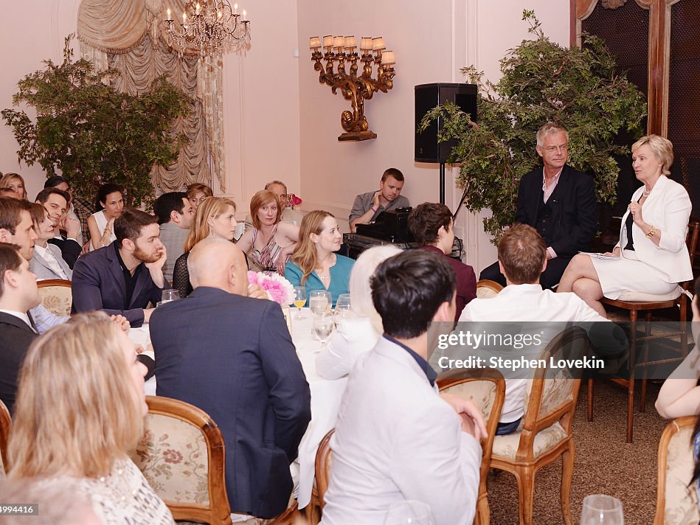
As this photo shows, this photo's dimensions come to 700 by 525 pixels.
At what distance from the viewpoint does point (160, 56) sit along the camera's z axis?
31.1 feet

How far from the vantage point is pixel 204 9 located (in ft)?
24.2

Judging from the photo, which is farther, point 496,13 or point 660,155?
point 496,13

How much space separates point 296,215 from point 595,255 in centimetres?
315

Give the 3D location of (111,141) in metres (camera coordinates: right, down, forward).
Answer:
(-2.46, -1.25, 7.55)

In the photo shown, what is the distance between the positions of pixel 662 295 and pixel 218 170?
260 inches

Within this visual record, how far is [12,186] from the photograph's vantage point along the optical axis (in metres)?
6.73

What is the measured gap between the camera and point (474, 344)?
3037 millimetres

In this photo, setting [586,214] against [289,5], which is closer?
[586,214]

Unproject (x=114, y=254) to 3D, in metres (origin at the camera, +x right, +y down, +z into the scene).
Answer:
(-1.25, -0.05, 3.88)

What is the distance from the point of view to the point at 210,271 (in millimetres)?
2596

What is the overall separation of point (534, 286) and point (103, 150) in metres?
5.69

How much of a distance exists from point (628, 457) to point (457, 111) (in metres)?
2.90

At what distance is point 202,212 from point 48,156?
13.8ft

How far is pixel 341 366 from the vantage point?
2.71 m

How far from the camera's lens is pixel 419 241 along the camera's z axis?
3789 mm

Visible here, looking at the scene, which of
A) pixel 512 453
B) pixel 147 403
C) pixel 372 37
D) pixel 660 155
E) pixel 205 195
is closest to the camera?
pixel 147 403

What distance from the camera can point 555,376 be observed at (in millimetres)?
2778

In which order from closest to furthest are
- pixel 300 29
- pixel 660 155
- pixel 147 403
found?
pixel 147 403 → pixel 660 155 → pixel 300 29

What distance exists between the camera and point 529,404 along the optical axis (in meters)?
2.80

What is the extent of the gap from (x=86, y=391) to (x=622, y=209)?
5090mm

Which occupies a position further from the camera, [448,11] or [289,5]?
[289,5]

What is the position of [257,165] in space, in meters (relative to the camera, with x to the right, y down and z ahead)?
(-1.26, -1.33, 10.00)
